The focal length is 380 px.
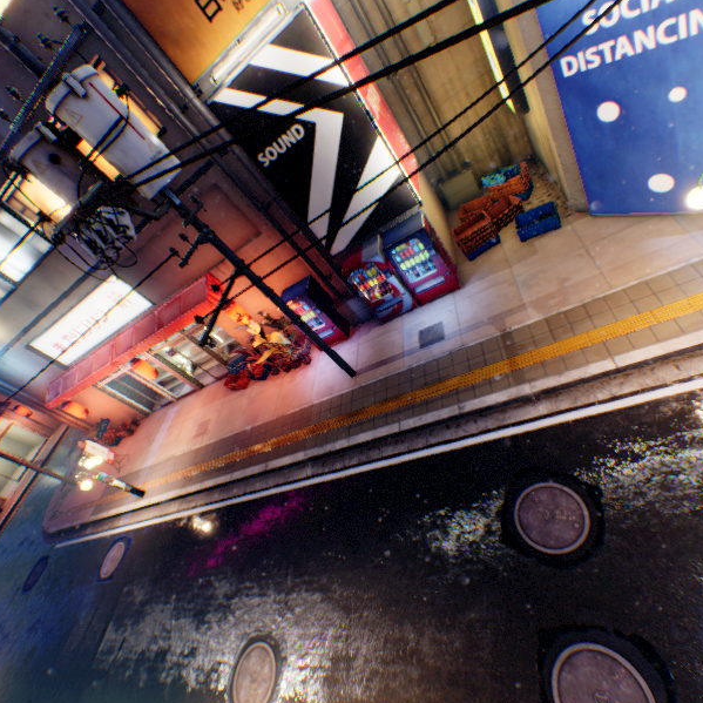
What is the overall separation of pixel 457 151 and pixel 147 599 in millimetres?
15500

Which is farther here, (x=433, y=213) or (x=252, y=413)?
(x=252, y=413)

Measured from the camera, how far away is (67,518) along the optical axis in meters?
15.9

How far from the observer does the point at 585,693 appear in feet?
14.6

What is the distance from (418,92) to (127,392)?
53.5 ft

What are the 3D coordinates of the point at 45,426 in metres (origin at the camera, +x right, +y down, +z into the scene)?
(-20.81, 5.11, 25.49)

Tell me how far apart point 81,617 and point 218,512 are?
5.72 m

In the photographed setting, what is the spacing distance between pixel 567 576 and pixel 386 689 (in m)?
3.16

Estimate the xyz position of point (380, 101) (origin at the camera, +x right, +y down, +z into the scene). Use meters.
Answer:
(0.74, -6.33, 9.51)

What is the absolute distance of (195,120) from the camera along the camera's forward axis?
321 inches

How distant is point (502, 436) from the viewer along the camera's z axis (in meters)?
6.95

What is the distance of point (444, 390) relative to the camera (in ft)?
26.6

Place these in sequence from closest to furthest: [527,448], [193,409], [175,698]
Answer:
[527,448], [175,698], [193,409]

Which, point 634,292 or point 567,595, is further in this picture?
point 634,292

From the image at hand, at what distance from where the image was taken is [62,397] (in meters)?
14.8

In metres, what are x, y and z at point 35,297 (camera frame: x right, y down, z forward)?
(-10.38, -1.77, 12.33)

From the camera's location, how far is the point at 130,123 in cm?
542

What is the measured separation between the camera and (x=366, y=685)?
581cm

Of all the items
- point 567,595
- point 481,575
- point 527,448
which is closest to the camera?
point 567,595

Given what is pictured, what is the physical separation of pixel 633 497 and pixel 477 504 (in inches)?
88.0

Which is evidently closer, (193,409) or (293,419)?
(293,419)

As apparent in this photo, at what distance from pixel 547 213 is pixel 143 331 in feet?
41.0

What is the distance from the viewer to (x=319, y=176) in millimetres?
8642
